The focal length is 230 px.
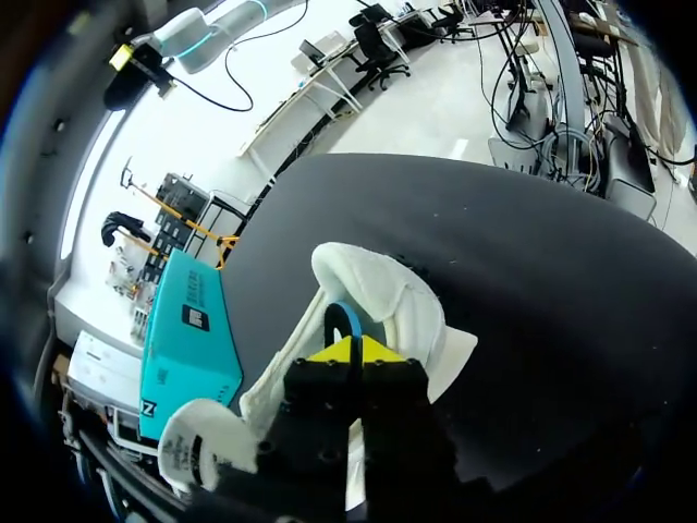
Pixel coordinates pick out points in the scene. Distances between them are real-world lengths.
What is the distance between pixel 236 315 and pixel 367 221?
1.018ft

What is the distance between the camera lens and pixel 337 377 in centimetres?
7.5

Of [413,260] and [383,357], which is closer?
[383,357]

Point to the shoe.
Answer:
(387,295)

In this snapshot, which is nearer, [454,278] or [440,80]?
[454,278]

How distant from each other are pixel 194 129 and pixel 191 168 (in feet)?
1.649

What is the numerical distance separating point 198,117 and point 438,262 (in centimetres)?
311.8

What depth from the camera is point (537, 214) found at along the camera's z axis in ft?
0.482

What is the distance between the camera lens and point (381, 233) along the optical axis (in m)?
0.251

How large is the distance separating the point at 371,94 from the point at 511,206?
3259mm

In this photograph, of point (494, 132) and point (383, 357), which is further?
point (494, 132)

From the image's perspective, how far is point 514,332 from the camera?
12.6cm

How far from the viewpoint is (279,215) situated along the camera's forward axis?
463 millimetres

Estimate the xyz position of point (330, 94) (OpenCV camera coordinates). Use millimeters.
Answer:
(-329, -2320, 2678)

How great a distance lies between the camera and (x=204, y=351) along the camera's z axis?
0.279 metres

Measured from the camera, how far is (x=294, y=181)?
0.504 metres

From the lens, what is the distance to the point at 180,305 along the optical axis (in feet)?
1.065

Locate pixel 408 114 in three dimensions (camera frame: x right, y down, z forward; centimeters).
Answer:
(51.7, -132.2, 180.8)
